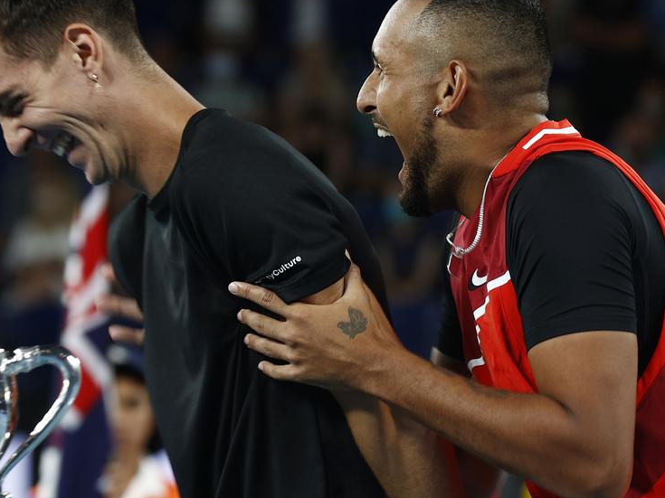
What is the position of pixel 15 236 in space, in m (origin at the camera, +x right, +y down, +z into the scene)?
(-1.98, -0.08, 17.57)

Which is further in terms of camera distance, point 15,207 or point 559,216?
point 15,207

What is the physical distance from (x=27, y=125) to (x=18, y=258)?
1186 centimetres

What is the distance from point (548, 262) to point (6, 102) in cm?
125

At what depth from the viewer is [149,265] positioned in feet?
18.7

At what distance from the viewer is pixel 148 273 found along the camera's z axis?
225 inches

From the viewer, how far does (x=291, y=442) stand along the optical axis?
5099 millimetres

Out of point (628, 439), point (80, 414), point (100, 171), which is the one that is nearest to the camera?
point (628, 439)

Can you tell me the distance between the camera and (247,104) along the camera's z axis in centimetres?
1940

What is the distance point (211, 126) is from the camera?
5188 millimetres

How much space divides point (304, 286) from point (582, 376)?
584 millimetres

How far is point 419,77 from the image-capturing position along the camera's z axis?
17.2ft

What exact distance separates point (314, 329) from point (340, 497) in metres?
0.44

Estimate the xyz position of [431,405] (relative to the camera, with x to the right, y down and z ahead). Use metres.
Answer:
(0.17, 0.26, 4.73)

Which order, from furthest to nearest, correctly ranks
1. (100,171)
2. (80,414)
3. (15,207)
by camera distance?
(15,207), (80,414), (100,171)

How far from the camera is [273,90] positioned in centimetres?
1998

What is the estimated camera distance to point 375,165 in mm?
18212

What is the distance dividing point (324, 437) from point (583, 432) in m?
0.77

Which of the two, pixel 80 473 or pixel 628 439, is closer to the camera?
pixel 628 439

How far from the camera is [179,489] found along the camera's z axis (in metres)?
5.45

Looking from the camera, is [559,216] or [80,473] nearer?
[559,216]

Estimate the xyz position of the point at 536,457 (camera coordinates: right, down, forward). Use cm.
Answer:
(33, 34, 453)

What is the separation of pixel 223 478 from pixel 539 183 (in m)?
0.82
